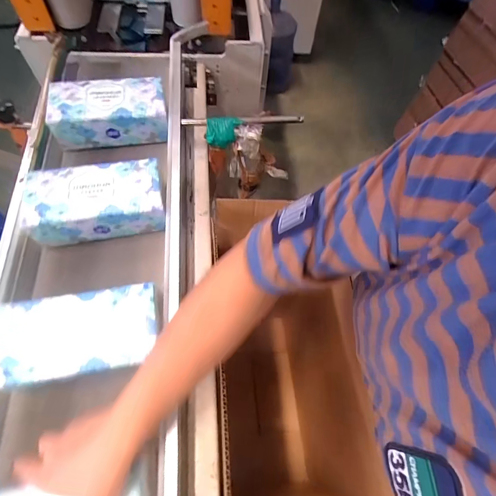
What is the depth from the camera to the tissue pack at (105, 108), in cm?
50.4
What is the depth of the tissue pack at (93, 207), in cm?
43.8
